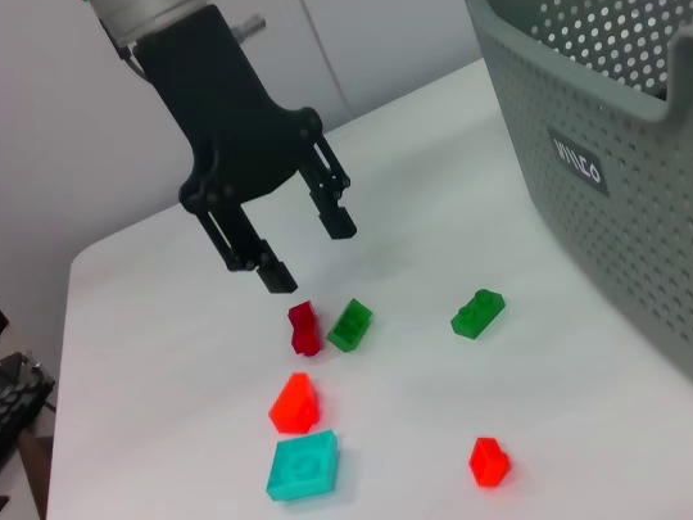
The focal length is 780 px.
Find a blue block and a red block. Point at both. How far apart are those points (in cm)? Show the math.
Blue block: at (306, 461), depth ≈ 39.6 cm
Red block: at (488, 461), depth ≈ 35.3 cm
Difference across the image ≈ 8.9 cm
Depth difference = 39.6 − 35.3 = 4.3 cm
Total distance = √(difference across the image² + depth difference²) = √(8.9² + 4.3²) = 9.9 cm
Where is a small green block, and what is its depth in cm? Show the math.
Position in the image: (474, 317)
Edge pixels: (458, 333), (496, 293)
Size in the image = √((496 − 458)² + (333 − 293)²) = 55 px
Physical size ≈ 3.3 cm
Distance from the camera = focal length × physical size / size in the image = 780 × 3.3 / 55 = 46.8 cm
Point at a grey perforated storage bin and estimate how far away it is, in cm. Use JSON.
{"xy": [676, 198], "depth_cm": 28.4}
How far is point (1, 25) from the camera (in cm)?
68.4
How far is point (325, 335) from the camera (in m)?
0.501
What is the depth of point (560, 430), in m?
0.371
